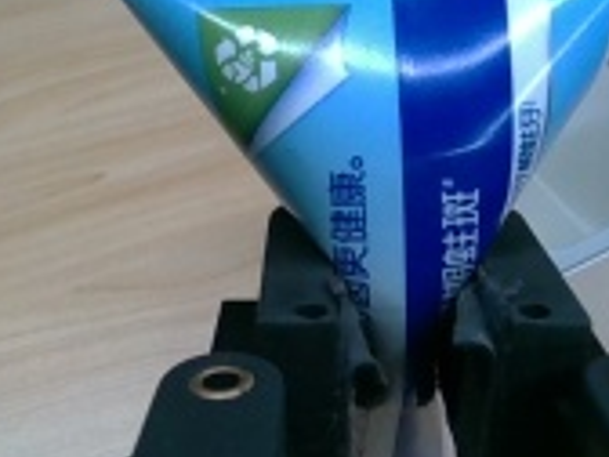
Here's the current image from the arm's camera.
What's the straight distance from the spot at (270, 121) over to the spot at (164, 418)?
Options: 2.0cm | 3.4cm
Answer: 3.4cm
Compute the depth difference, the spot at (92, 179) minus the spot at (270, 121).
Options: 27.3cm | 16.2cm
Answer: 27.3cm
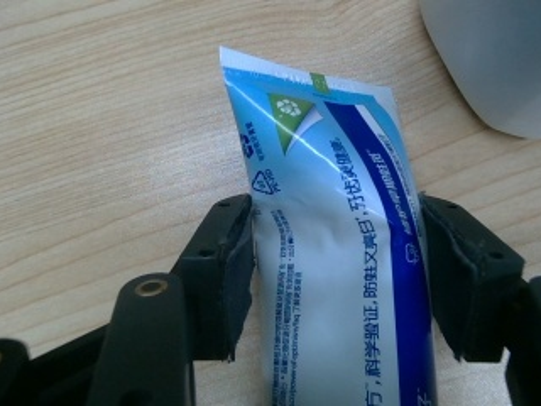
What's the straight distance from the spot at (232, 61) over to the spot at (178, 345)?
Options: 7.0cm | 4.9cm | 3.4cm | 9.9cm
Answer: 7.0cm
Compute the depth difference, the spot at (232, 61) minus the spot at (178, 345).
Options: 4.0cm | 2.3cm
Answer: 4.0cm
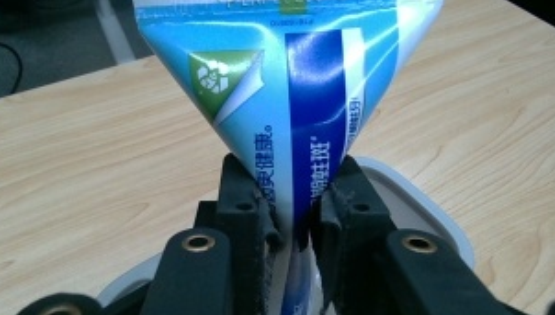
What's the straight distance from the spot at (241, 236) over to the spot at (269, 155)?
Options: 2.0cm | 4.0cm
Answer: 2.0cm
